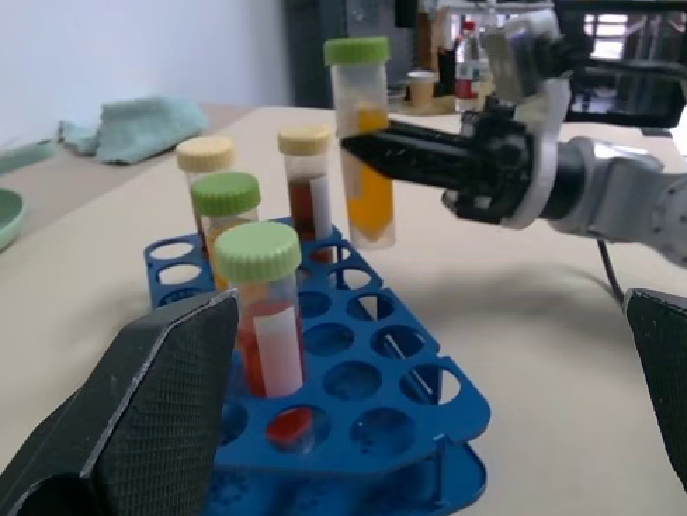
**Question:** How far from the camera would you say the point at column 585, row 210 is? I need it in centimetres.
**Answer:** 32.4 cm

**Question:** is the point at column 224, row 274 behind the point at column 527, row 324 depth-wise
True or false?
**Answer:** false

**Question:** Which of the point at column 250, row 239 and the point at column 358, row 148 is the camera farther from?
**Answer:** the point at column 358, row 148

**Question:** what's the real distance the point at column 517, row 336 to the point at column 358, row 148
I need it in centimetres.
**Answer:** 15.4 cm

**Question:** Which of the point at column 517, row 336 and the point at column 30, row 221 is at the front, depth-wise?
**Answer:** the point at column 517, row 336

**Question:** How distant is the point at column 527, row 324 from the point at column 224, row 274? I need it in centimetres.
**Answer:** 21.2 cm

